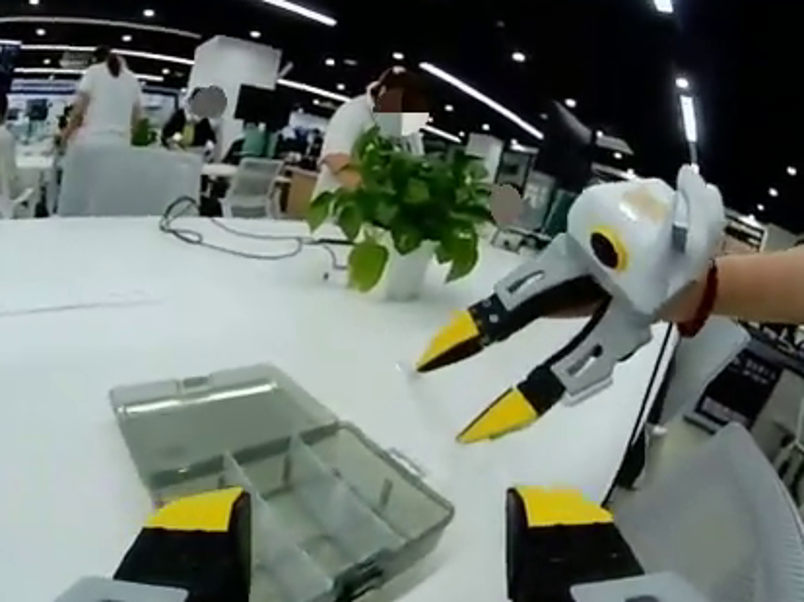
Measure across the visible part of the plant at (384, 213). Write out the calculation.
True size ≈ 29.9 cm
Edges: (317, 197), (477, 237)
Size in pixels = sqrt((477 - 317)^2 + (237 - 197)^2) = 165 px
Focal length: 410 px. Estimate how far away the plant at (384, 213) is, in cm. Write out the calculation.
Distance = focal length * true size / size in pixels = 410 * 29.9 / 165 = 74.3 cm
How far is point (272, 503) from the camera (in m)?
0.27
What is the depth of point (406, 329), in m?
0.65
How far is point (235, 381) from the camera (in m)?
0.36
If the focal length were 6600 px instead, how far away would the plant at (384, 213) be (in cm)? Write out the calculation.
Distance = focal length * true size / size in pixels = 6600 * 29.9 / 165 = 1196.0 cm
